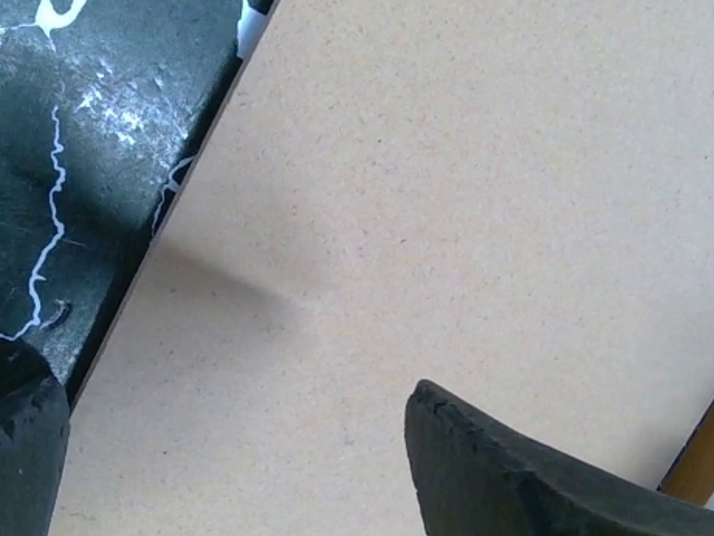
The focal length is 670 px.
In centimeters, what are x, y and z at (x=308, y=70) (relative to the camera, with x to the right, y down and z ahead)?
(-1.1, -4.3, 15.0)

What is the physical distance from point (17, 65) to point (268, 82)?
0.052 m

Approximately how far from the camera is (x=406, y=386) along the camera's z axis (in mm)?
206

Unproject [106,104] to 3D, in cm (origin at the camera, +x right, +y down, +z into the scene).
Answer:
(-4.8, -3.2, 12.5)

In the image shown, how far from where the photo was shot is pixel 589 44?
7.96 inches

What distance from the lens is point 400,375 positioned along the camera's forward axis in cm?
20.3

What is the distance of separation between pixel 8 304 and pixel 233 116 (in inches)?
2.40

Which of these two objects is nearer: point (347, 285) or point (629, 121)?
point (347, 285)

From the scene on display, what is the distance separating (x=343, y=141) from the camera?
16.2cm

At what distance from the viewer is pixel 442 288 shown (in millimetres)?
200

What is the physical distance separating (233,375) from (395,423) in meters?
0.066

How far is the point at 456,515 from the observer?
11.6cm

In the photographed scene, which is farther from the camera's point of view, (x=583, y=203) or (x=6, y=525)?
(x=583, y=203)

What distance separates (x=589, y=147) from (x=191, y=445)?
14.8cm

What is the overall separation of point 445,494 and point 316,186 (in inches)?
3.00

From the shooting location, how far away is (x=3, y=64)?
0.112 m

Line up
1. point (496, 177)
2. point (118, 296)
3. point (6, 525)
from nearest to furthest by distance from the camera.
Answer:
point (6, 525)
point (118, 296)
point (496, 177)

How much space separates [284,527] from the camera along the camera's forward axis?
196 mm

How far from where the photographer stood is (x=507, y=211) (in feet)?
0.675

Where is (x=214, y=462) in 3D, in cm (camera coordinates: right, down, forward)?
(-3.7, 5.1, 17.0)

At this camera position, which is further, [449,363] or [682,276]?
[682,276]

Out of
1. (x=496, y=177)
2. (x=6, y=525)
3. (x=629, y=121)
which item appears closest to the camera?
(x=6, y=525)

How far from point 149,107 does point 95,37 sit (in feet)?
0.055
